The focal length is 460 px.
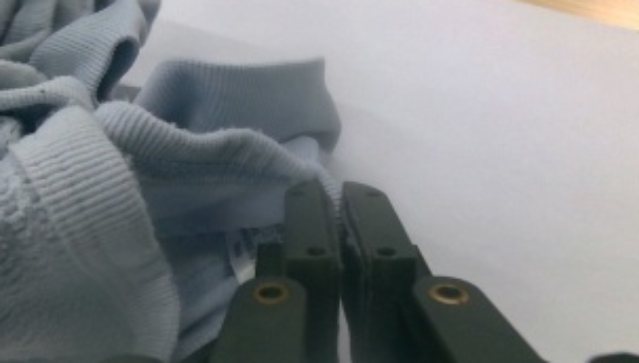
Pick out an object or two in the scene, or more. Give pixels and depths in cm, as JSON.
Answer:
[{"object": "light blue garment", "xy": [3, 235], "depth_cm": 7.3}, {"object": "small white tag", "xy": [241, 245], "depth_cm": 12.9}]

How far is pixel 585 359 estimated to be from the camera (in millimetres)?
144

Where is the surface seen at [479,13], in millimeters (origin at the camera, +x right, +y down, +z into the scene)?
(101, -106, 298)

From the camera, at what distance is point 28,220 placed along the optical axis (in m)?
0.074

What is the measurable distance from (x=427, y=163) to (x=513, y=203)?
0.038m

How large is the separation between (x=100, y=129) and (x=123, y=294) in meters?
0.032

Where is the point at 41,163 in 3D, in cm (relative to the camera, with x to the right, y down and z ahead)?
(-4.8, -0.3, 7.6)

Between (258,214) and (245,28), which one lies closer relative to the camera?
(258,214)

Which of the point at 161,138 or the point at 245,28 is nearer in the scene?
the point at 161,138

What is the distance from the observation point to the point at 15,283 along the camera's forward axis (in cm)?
7.6

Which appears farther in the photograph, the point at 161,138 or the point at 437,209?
the point at 437,209

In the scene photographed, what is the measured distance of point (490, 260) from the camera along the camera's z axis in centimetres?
16.8

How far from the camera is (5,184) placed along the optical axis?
7.5cm

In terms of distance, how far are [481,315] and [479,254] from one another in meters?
0.110

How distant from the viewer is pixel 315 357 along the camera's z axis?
0.078 metres

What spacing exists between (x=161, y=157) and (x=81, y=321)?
0.120ft

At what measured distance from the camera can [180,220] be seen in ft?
0.381

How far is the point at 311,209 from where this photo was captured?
0.092 meters
